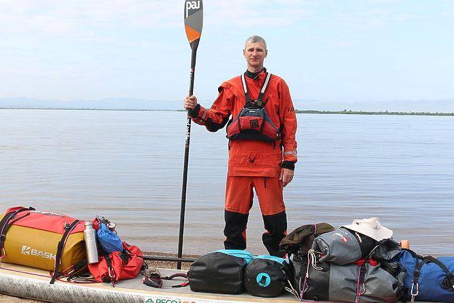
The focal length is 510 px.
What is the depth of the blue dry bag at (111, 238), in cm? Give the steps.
Edges: (106, 223), (106, 253)
True size ≈ 26.8 cm
Size in the image = 253 - 223 = 30 px
Depth = focal length × true size / size in the image = 510 × 26.8 / 30 = 455.6 cm
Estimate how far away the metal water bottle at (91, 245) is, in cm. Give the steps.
Edges: (88, 221), (93, 263)
True size ≈ 37.8 cm
Size in the image = √((93 - 88)² + (263 - 221)²) = 42 px
Depth = focal length × true size / size in the image = 510 × 37.8 / 42 = 459.0 cm
